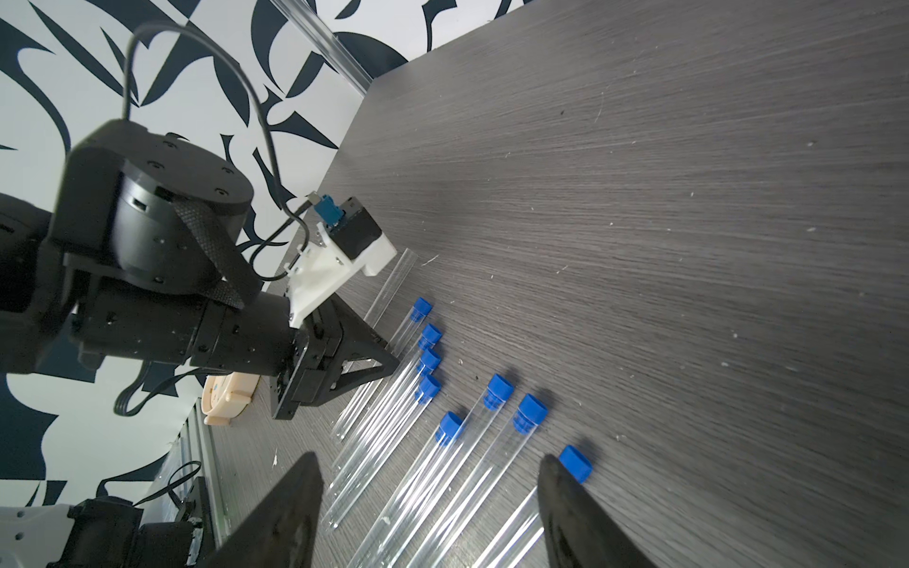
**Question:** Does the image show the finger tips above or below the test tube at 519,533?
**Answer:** In the image, the finger tips are above the test tube at 519,533.

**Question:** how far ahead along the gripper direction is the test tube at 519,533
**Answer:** 4.4 cm.

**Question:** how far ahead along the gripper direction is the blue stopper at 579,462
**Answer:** 5.2 cm.

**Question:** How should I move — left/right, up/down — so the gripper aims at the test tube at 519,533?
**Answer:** Shift 4.6 cm right and 11.7 cm down.

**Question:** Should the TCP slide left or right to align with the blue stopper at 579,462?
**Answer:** Pretty sure it's right.

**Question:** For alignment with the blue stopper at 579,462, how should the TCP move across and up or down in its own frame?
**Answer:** Move the gripper 7.5 cm right and 6.8 cm down.

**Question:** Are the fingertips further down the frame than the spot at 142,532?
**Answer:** No.

